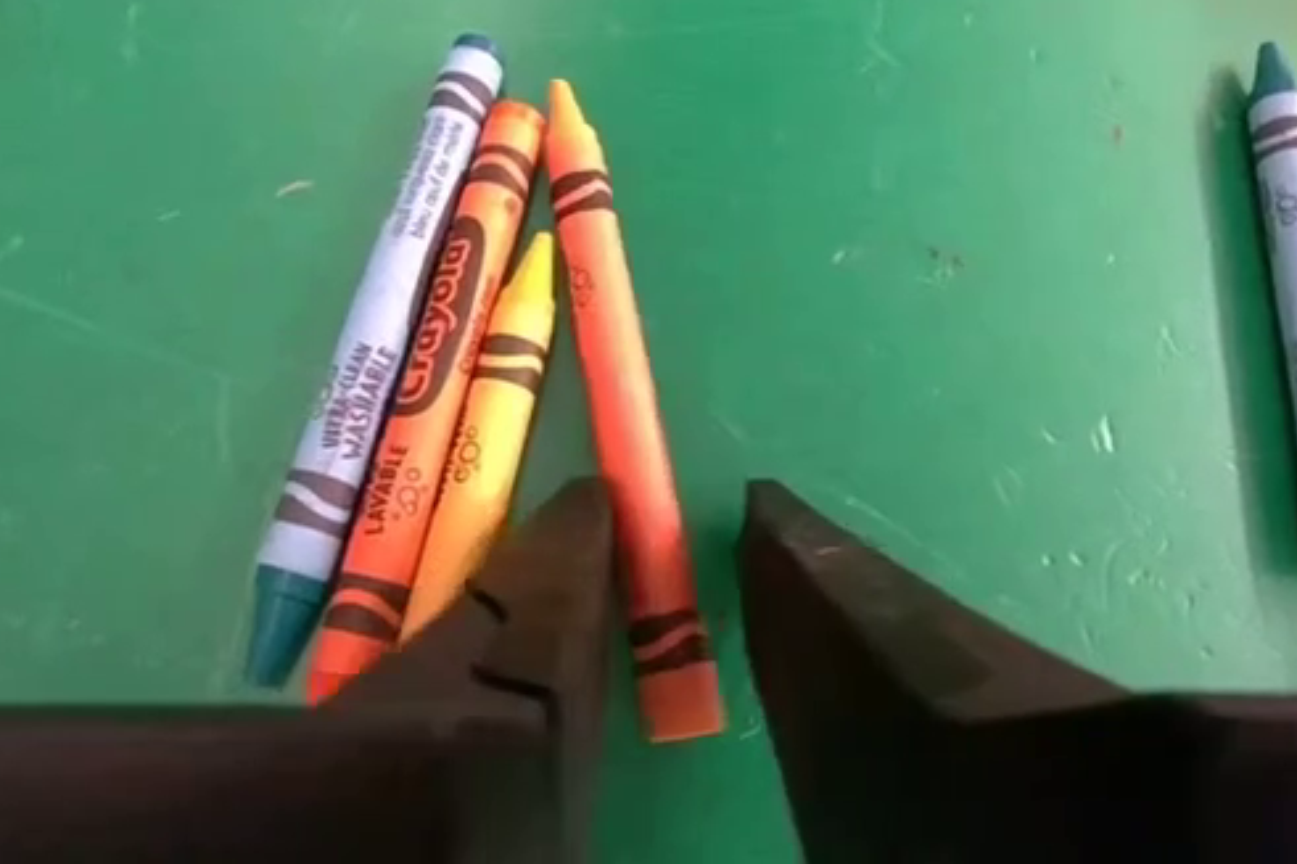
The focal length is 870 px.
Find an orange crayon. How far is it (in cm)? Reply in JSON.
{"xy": [680, 701], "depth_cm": 10.1}
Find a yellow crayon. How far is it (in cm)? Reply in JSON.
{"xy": [487, 455], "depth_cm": 10.4}
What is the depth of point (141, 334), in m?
0.11
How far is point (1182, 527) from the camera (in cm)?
12.0
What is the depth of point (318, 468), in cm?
10.1
